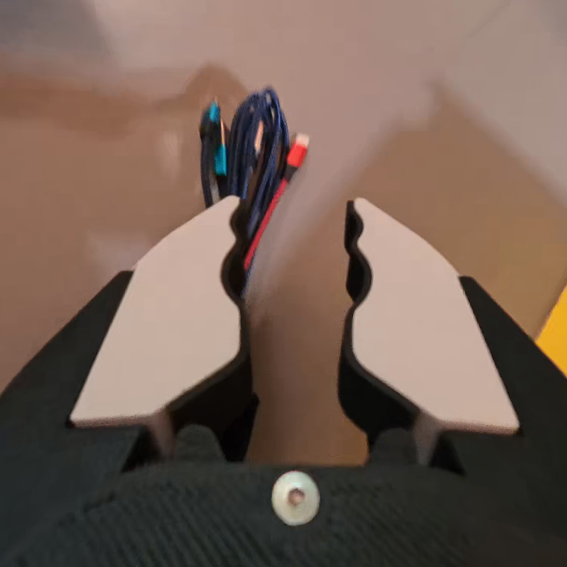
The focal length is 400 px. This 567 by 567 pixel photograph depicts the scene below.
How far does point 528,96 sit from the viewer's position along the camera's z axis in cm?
22.6

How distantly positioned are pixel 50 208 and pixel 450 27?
0.243m

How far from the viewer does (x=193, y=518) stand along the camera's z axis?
54 millimetres

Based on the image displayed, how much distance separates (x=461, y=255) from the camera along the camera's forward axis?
22.0 centimetres

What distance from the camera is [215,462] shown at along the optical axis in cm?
6.2

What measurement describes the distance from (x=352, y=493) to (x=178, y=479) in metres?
0.023

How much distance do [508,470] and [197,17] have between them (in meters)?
0.224

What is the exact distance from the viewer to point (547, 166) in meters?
0.230

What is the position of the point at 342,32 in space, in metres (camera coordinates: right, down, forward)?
(0.034, -0.144, 0.204)

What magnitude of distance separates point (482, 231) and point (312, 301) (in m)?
0.109

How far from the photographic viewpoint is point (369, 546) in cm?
5.1

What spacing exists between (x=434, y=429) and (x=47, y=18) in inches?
9.15

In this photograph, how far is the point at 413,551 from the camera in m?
0.051

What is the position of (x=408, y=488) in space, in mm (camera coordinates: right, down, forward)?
(17, 26, 56)

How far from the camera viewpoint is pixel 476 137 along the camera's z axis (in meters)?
0.221

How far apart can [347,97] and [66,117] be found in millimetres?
143

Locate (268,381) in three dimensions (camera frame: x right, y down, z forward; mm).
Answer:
(-6, 45, 203)

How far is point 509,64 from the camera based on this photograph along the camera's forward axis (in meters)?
0.224
